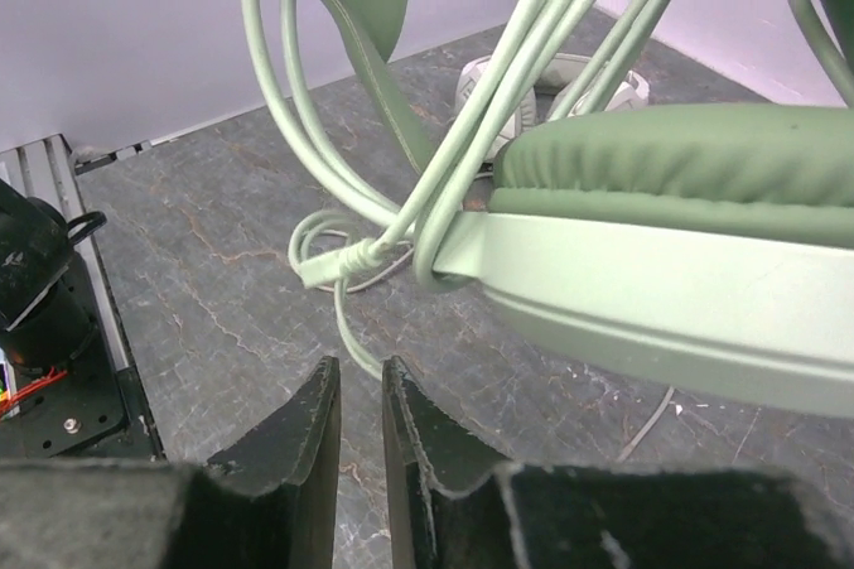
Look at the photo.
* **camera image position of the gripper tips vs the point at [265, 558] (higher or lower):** higher
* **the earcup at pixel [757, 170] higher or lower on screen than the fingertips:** higher
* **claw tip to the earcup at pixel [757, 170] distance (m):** 0.098
